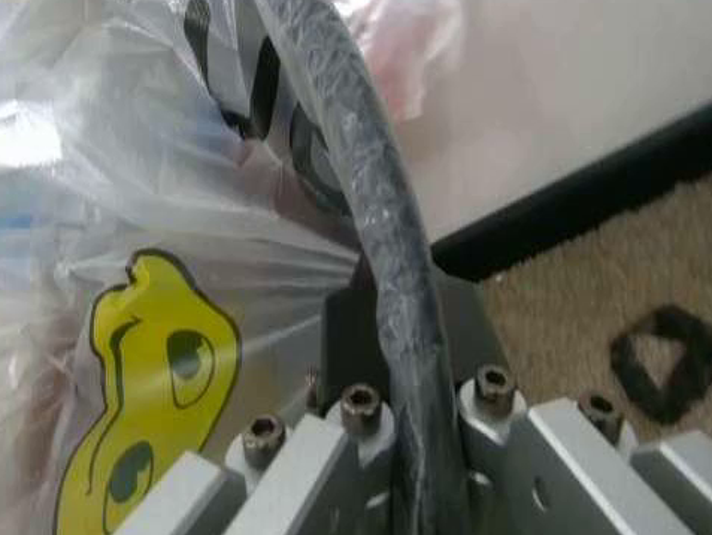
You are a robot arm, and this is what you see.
larger camera distance the spot at pixel (535, 501) or the spot at pixel (548, 368) ... spot at pixel (548, 368)
the spot at pixel (479, 425) z distance from camera (inches) ... 4
measured depth of the spot at pixel (603, 263) (inches) ... 16
closer one (the spot at pixel (678, 416), the spot at pixel (561, 290)) ... spot at pixel (678, 416)
viewer distance to the spot at pixel (688, 73) (inches) ... 13
